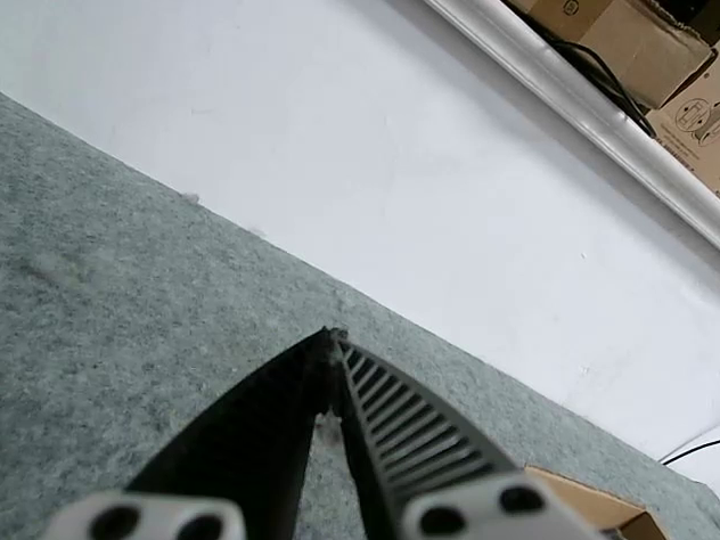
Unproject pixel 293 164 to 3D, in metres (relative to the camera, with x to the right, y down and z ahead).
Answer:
(-0.056, -0.089, 0.432)

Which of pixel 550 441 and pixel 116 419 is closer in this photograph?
pixel 116 419

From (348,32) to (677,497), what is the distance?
2.064ft

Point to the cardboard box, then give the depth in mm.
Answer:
(588,505), 390 mm

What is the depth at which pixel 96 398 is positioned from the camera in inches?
9.37

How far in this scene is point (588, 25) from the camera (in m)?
0.397

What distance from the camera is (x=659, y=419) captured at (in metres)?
0.627

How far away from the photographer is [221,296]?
35.8 cm

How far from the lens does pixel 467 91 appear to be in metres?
0.414

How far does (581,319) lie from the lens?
1.774ft

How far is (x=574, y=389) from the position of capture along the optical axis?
1.933ft

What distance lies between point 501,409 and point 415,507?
0.448 meters

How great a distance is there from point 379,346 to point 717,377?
436 millimetres

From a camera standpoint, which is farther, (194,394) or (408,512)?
(194,394)

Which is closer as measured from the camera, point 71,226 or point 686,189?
point 71,226

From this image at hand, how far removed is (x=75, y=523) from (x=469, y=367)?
0.481m

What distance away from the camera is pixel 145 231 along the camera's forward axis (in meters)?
0.361

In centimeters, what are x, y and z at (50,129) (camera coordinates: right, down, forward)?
(-23.2, -10.6, 38.8)
